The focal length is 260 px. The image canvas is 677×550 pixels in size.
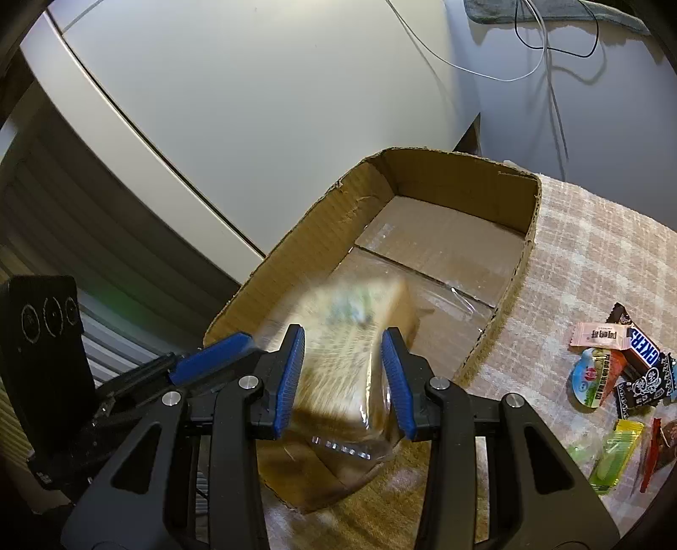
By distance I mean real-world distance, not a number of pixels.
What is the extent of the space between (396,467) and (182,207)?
27.3cm

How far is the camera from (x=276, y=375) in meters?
0.08

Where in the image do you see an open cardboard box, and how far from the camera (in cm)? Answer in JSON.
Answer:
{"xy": [466, 157], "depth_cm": 18.0}

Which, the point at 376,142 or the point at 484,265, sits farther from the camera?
the point at 376,142

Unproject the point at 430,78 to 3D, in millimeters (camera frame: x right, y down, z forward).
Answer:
(166, -347, 366)

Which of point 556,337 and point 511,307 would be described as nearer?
point 556,337

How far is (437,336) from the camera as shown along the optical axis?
0.583ft

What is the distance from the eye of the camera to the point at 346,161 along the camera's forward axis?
12.76 inches

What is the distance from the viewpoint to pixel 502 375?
14.0 centimetres

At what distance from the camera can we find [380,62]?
29.1cm

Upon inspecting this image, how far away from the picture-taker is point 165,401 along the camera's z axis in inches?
2.40

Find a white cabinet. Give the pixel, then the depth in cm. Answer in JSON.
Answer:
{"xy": [254, 106], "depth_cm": 21.9}

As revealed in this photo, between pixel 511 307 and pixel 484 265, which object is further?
pixel 484 265

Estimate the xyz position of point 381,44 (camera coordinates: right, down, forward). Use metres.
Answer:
(0.061, -0.329, 0.277)

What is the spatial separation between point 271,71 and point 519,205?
270mm

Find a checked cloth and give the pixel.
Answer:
(593, 254)

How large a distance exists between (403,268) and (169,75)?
0.28m

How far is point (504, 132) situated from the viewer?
52.6 cm

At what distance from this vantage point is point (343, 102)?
0.931ft

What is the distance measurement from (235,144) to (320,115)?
111mm
